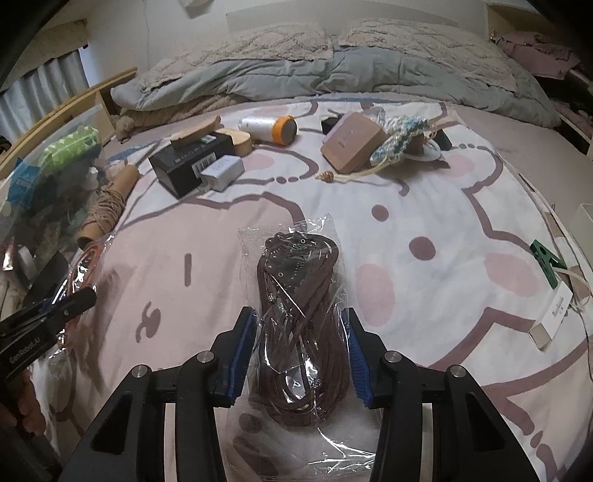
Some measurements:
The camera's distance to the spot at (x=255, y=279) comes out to 128 millimetres.
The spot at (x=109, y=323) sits 155 millimetres from the camera.
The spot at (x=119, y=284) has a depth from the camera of 184 millimetres.
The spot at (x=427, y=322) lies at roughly 129 millimetres from the camera.
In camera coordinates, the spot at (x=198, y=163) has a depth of 253 millimetres.
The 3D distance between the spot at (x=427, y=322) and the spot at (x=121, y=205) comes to 419 millimetres.
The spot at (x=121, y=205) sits 282 millimetres from the camera.
